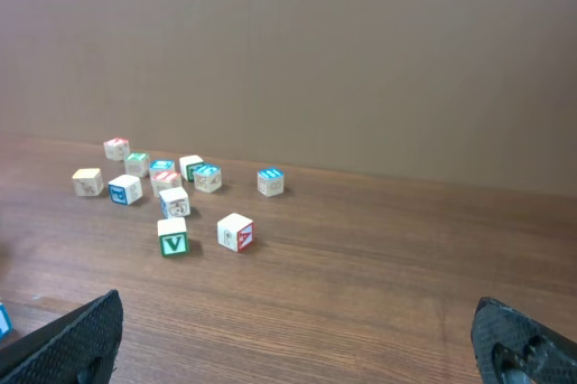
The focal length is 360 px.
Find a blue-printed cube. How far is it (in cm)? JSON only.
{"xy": [126, 186], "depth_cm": 48.8}
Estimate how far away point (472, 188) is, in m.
0.58
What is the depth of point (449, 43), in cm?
50.3
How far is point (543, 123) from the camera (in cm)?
52.4
